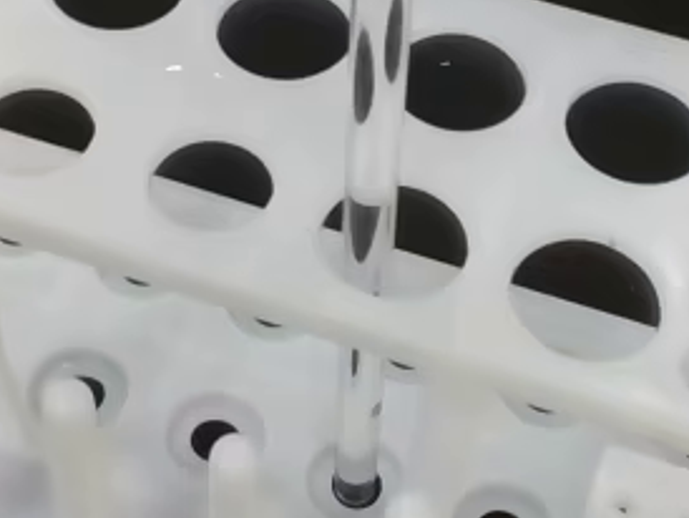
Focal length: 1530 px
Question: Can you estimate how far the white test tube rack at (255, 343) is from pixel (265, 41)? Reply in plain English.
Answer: The real-world distance between pixel (265, 41) and the white test tube rack at (255, 343) is approximately 0.082 meters.

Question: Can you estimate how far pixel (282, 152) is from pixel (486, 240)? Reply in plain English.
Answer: The real-world distance between pixel (486, 240) and pixel (282, 152) is approximately 0.033 meters.

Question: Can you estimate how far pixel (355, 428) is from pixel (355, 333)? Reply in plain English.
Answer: The real-world distance between pixel (355, 333) and pixel (355, 428) is approximately 0.060 meters.

